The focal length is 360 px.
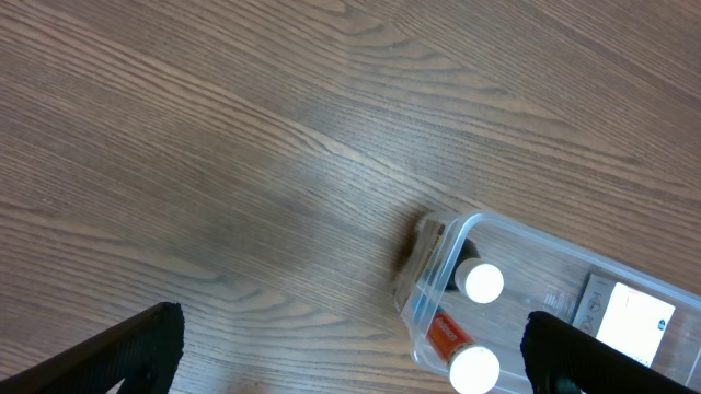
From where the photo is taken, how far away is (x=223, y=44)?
1.053 ft

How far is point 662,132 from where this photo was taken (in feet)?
1.333

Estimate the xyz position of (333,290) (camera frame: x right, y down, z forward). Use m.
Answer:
(-0.019, 0.092, 0.355)

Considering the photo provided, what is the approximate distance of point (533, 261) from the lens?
1.280ft

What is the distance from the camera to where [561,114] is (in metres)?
0.383

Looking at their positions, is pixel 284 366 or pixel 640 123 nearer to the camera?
pixel 284 366

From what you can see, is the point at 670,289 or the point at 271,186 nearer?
the point at 271,186

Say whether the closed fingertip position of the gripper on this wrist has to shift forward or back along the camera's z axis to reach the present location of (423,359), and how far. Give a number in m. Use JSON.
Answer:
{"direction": "forward", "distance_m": 0.184}

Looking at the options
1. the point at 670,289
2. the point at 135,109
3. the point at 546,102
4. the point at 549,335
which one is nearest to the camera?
the point at 549,335

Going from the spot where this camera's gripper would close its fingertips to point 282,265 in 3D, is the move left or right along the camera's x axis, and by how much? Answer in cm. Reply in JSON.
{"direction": "left", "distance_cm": 6.7}

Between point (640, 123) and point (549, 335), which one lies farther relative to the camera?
point (640, 123)

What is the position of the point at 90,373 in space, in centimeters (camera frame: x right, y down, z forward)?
(-4.7, 3.1, 6.3)

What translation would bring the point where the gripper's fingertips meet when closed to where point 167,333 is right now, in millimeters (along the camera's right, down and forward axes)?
(-45, 0, -7)

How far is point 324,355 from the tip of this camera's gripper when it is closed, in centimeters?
29.3

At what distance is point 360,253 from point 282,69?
192 millimetres

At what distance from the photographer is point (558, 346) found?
0.080 meters

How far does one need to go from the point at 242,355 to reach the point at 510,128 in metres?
0.357

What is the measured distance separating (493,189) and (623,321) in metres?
0.191

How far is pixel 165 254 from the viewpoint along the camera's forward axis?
0.326 m

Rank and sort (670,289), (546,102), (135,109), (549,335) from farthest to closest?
(670,289)
(546,102)
(135,109)
(549,335)

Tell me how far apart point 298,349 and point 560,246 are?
286 millimetres

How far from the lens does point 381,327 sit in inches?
14.43

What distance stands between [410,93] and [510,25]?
131 millimetres

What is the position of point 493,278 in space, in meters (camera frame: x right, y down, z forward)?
(0.103, 0.058, 0.258)

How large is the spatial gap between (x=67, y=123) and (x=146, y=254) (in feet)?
0.432

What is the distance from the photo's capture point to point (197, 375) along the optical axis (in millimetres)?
339

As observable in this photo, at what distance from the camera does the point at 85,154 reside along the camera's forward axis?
309mm
